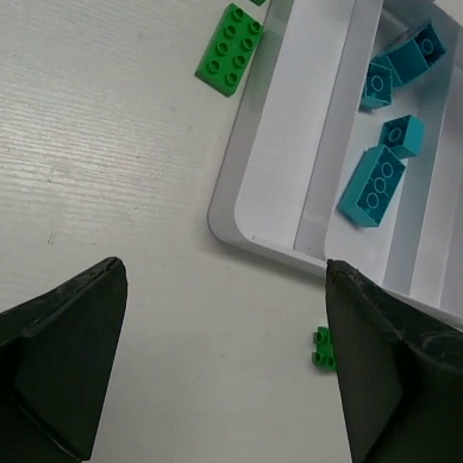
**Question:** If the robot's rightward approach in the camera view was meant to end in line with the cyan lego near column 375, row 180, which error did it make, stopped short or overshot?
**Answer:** stopped short

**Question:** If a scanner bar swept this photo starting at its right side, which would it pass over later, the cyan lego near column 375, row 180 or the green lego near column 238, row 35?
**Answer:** the green lego

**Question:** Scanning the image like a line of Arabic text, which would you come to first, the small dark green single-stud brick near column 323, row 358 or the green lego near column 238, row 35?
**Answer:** the small dark green single-stud brick

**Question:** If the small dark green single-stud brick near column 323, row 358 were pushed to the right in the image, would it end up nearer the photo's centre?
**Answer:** no

